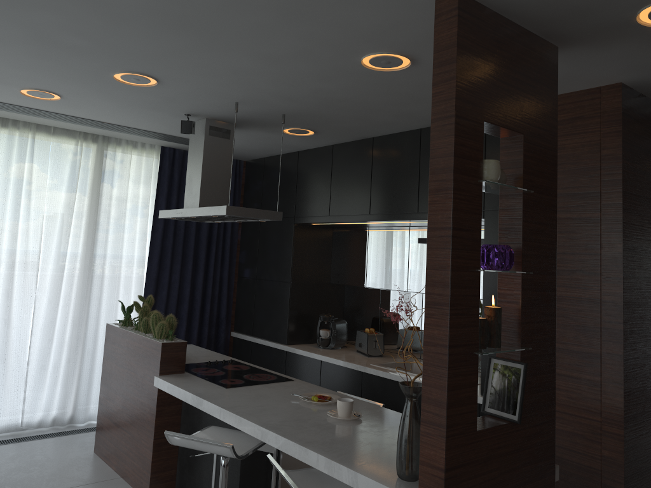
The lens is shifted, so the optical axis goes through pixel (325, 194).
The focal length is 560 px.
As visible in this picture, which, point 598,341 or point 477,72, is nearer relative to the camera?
point 477,72

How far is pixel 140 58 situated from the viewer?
117 inches

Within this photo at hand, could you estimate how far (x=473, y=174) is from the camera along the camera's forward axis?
2049 mm

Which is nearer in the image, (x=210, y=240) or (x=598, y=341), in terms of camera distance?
(x=598, y=341)

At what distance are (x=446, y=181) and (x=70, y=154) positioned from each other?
4045mm

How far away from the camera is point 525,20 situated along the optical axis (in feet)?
7.44

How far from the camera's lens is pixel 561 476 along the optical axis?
2.92 meters

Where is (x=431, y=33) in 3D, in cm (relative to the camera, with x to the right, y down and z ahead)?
(46, -70, 244)

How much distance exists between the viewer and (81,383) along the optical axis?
4.93 m

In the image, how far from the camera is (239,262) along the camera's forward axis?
5.86m

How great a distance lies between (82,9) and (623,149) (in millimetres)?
2686

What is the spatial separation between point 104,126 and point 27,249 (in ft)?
3.98

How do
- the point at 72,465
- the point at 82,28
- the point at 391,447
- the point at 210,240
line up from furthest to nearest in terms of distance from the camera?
1. the point at 210,240
2. the point at 72,465
3. the point at 82,28
4. the point at 391,447

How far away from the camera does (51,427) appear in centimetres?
479

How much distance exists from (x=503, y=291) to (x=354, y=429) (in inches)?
39.3

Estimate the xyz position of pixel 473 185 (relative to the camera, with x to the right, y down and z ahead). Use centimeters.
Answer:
(54, -3, 204)

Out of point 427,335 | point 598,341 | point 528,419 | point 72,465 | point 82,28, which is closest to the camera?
point 427,335

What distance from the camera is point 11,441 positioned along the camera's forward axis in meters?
4.41

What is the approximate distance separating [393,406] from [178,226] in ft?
8.96

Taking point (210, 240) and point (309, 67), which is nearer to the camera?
point (309, 67)

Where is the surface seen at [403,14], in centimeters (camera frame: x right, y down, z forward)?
(32, -73, 227)

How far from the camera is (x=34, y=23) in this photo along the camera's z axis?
101 inches

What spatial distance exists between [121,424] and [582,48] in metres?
3.72
